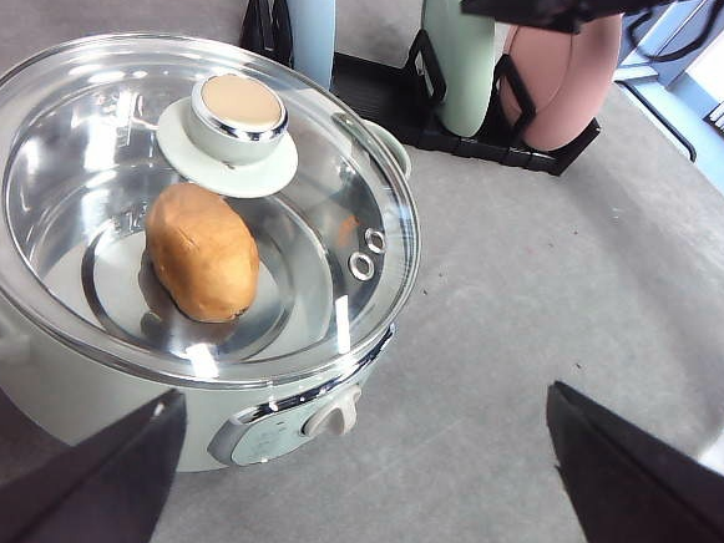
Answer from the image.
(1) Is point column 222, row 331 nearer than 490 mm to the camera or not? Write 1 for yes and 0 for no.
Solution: 1
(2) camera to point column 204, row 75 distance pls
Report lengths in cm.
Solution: approximately 37.7 cm
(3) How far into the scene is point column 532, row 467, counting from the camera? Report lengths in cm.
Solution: approximately 45.5 cm
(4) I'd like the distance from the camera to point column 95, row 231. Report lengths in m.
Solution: approximately 0.374 m
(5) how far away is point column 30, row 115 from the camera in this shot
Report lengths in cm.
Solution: approximately 30.6 cm
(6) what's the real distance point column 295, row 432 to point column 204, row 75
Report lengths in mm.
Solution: approximately 238 mm
